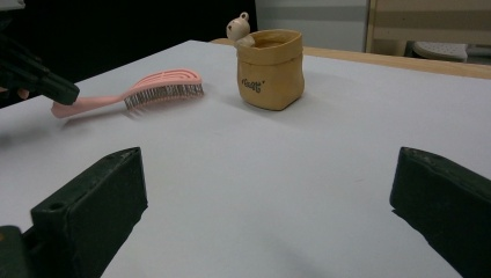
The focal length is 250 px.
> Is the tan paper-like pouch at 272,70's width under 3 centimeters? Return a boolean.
false
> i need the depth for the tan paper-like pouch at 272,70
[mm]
274 millimeters
